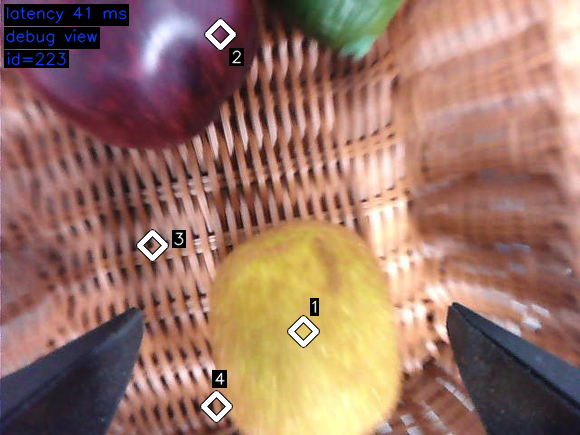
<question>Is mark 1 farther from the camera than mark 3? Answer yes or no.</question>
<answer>No.</answer>
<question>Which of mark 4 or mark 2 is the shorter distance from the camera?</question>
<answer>Mark 2.</answer>
